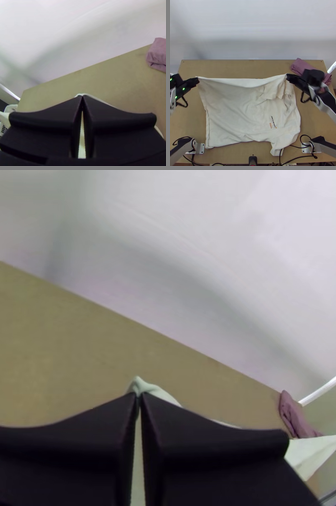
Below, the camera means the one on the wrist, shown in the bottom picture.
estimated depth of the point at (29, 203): 31 centimeters
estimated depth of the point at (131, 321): 47 centimeters
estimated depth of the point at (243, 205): 37 centimeters
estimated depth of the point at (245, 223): 40 centimeters
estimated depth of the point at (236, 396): 54 centimeters
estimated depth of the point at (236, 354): 69 centimeters
